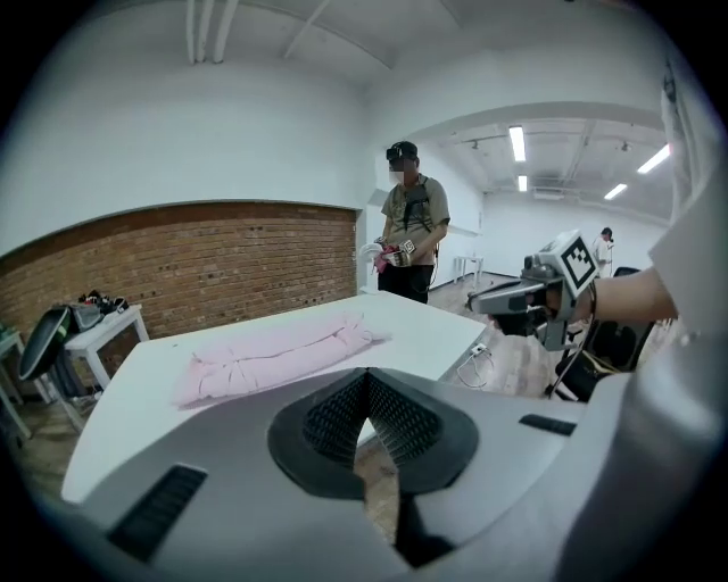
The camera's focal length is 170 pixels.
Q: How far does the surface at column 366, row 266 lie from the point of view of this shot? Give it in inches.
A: 77.8
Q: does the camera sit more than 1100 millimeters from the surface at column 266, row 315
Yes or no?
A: Yes
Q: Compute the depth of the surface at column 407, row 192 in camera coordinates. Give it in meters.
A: 1.065
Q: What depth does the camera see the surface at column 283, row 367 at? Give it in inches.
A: 13.3
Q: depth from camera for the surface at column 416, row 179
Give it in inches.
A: 39.9
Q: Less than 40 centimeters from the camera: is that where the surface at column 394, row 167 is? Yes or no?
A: No
